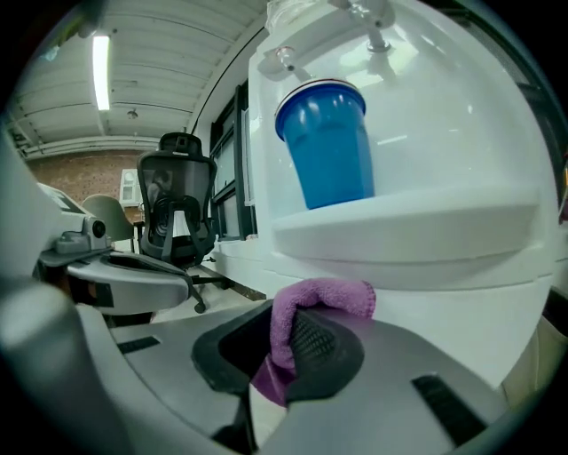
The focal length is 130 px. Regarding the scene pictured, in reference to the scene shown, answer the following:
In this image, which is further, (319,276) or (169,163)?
(169,163)

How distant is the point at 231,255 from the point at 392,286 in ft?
3.413

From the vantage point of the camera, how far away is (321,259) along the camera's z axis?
0.105 m

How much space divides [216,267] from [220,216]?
1.025 meters

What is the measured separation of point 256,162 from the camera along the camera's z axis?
0.155m

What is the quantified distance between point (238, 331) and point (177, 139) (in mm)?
1013

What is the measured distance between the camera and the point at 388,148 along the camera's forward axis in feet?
0.282

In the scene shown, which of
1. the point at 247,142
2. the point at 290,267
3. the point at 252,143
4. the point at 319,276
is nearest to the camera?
the point at 319,276

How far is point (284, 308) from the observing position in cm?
8.4

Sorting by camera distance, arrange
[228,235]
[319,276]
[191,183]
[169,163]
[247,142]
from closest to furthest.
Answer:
[319,276]
[169,163]
[191,183]
[247,142]
[228,235]

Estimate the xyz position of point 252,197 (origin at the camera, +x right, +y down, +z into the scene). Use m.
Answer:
(-0.323, -0.352, 1.316)

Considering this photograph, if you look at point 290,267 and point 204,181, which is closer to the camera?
point 290,267

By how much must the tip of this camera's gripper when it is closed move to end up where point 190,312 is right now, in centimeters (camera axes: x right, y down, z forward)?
(-56.4, 43.1, 54.1)

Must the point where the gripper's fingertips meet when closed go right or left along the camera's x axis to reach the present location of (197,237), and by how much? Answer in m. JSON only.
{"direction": "left", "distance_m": 0.525}

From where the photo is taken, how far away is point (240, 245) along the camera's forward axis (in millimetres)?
877

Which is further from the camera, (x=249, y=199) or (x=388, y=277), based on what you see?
(x=249, y=199)

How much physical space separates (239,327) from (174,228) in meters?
0.845

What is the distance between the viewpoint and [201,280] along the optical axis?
94.8 cm

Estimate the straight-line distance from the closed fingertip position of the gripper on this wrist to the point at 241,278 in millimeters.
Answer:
887

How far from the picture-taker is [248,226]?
1.339 meters

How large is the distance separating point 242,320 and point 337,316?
0.057 m

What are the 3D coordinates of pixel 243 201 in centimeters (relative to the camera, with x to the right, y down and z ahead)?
(-41.6, -31.9, 132.0)

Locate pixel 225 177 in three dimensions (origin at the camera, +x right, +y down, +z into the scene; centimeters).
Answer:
(-77.6, -73.3, 162.7)

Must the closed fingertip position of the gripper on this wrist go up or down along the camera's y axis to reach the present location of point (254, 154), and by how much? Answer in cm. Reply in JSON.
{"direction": "up", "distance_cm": 15.4}

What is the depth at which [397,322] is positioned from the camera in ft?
0.221

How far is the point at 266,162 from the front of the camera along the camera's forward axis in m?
0.148

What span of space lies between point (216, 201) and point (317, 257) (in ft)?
6.869
